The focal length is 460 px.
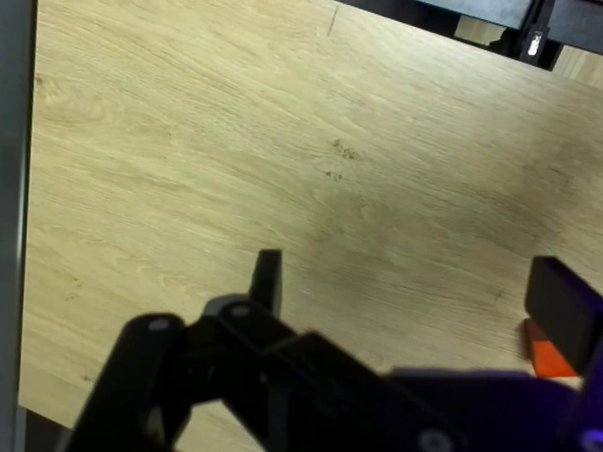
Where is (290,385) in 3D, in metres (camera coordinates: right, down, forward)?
(-0.002, 0.031, 0.090)

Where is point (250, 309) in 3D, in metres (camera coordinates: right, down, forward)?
(-0.013, 0.021, 0.116)

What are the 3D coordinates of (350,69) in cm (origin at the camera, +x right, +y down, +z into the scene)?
(4.3, -13.8, 40.6)

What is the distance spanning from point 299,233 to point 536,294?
0.327m

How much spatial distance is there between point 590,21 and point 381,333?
1.137 feet

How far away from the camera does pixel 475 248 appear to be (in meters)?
0.429

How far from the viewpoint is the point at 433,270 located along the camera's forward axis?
0.447 metres

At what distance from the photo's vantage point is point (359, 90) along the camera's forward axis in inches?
16.12

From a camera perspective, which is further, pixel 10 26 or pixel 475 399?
pixel 10 26

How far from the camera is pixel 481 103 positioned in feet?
1.272

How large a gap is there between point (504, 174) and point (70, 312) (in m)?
0.532

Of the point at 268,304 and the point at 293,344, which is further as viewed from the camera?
the point at 268,304

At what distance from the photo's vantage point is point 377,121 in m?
0.414

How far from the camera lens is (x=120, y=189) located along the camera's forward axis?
0.510 m

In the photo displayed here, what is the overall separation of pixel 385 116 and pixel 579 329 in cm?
31.0

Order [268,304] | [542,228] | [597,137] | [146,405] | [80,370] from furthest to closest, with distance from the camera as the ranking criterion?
[80,370] → [542,228] → [597,137] → [268,304] → [146,405]

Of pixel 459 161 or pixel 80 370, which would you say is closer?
pixel 459 161

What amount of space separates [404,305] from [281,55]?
26.9cm

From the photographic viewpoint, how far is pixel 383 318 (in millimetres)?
478

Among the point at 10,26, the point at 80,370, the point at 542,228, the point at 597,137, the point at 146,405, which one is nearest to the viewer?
the point at 146,405

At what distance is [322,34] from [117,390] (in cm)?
37.6

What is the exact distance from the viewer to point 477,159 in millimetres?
403

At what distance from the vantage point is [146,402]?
8.4cm
